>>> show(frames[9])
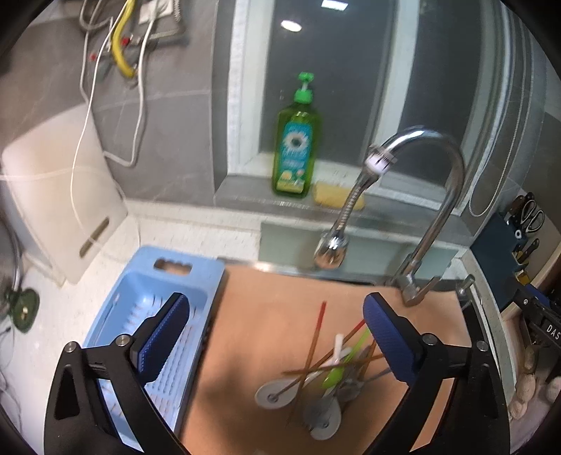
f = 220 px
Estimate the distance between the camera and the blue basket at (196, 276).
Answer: It's 0.321 metres away.
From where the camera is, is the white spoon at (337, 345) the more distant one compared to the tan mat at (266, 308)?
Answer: No.
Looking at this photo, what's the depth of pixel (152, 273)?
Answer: Somewhere near 0.314 metres.
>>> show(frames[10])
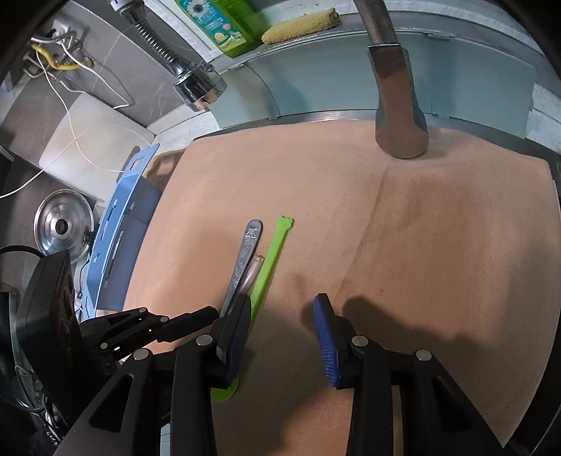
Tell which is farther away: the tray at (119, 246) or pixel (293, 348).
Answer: I think the tray at (119, 246).
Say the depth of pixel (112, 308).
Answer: About 0.290 metres from the camera.
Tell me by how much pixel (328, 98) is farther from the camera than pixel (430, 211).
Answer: 0.101 metres more distance.
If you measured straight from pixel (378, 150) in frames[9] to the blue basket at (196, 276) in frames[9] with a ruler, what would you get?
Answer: Roughly 0.314 metres.
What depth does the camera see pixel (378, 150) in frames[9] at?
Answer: About 0.219 metres from the camera.
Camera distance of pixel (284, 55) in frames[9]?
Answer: 0.372 metres, roughly.
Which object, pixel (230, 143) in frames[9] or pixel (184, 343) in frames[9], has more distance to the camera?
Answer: It would be pixel (230, 143) in frames[9].
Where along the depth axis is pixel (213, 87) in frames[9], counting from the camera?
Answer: 0.339 metres or so.
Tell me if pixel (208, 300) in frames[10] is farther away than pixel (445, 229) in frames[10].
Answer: Yes.
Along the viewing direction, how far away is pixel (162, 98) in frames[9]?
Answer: About 0.335 metres.
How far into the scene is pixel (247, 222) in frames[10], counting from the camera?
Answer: Depth: 0.206 metres.
